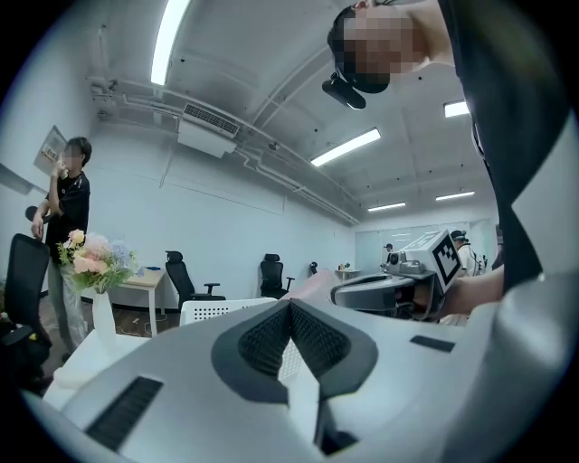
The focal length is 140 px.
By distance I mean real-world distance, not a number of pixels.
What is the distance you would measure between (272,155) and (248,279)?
2756mm

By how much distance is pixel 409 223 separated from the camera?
410.4 cm

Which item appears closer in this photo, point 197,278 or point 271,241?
point 197,278

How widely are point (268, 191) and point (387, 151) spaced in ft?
10.402

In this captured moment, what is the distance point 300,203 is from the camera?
3.926 m

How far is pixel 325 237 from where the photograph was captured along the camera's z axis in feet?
14.780

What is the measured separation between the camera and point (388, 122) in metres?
1.895

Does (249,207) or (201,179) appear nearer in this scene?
(201,179)

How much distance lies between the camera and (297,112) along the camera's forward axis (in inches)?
80.99

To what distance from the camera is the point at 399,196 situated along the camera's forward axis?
4.458m

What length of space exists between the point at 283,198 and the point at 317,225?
1.497 m

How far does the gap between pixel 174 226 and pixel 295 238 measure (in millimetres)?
2748

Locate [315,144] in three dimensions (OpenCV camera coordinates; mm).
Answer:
(626, -2048, 2854)

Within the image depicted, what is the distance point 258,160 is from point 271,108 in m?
0.983

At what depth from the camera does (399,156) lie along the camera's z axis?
272.5 cm

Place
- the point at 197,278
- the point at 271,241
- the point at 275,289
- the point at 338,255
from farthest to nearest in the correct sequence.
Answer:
the point at 338,255, the point at 271,241, the point at 275,289, the point at 197,278

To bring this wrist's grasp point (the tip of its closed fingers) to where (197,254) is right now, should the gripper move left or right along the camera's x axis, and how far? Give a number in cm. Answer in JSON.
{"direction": "left", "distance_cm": 161.8}

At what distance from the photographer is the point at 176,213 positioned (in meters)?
1.953

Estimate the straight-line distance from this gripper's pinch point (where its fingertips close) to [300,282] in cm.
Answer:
378.2

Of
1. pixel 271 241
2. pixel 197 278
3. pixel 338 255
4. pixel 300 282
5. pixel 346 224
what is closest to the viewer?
pixel 197 278

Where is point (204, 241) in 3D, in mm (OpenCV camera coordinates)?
(-1529, 192, 2238)

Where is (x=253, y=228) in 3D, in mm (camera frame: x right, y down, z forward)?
(-756, -65, 2911)

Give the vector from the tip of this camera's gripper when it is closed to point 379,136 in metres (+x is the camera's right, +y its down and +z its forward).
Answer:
(1.287, -1.414, 1.387)

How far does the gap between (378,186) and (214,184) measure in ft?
16.532

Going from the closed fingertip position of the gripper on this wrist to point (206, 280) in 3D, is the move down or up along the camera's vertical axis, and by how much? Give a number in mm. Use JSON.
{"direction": "down", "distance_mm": 852}

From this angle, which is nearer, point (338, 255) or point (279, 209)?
point (279, 209)

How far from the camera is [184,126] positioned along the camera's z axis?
146.3 centimetres
